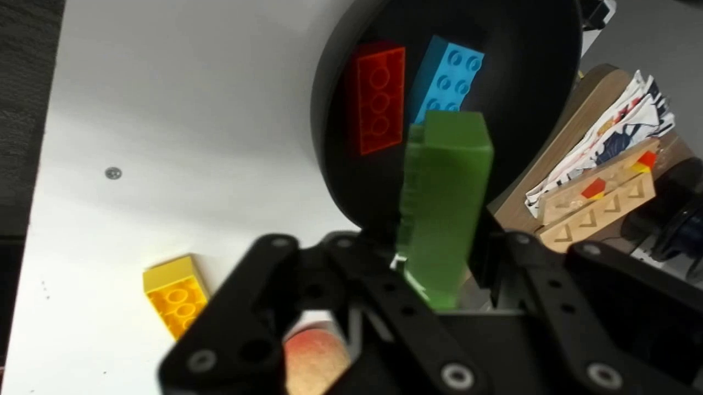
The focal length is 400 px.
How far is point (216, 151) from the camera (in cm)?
23.6
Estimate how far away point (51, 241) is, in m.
0.22
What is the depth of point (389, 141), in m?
0.26
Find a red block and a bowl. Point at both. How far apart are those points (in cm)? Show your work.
Red block: at (380, 101), depth ≈ 23.7 cm
Bowl: at (522, 88), depth ≈ 25.7 cm
Difference in the image plane ≈ 9.2 cm
Depth difference = 25.7 - 23.7 = 2.0 cm
Straight-line distance = √(difference in the image plane² + depth difference²) = √(9.2² + 2.0²) = 9.4 cm
